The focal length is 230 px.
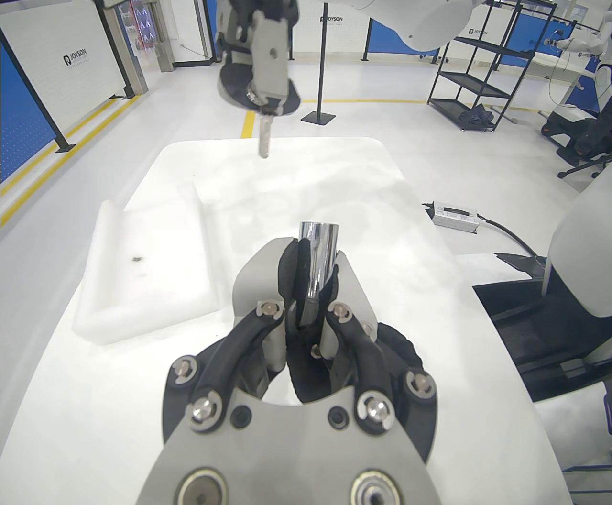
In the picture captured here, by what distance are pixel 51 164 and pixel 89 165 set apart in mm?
423

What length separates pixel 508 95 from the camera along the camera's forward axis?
2.03 metres

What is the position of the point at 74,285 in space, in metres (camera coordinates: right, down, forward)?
(-1.084, 0.143, 1.076)

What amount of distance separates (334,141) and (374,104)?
2615 mm

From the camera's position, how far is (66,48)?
1912 millimetres

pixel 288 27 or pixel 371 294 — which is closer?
pixel 288 27

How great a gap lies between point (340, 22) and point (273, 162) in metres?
5.11

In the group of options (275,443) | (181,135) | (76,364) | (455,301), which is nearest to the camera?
(275,443)

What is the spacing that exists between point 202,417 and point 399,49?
595.1 centimetres

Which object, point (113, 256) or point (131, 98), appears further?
point (131, 98)

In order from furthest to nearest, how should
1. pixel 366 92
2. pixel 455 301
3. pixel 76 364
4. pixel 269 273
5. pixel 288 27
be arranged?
pixel 366 92, pixel 455 301, pixel 76 364, pixel 288 27, pixel 269 273

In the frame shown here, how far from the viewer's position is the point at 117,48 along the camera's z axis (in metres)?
2.63

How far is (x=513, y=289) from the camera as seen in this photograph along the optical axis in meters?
0.65

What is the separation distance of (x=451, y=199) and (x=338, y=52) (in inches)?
170.53

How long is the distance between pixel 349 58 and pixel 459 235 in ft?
15.26

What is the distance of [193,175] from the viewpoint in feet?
1.71

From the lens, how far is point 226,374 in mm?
67

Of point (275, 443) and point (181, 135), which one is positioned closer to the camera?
point (275, 443)

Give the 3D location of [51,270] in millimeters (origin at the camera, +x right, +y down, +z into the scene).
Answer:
(-1290, 74, 1136)

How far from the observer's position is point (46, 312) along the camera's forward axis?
3.212ft

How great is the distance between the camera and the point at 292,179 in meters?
0.51

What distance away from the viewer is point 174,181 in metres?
0.51

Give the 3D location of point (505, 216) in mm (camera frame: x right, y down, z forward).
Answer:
(1372, -259, 1404)
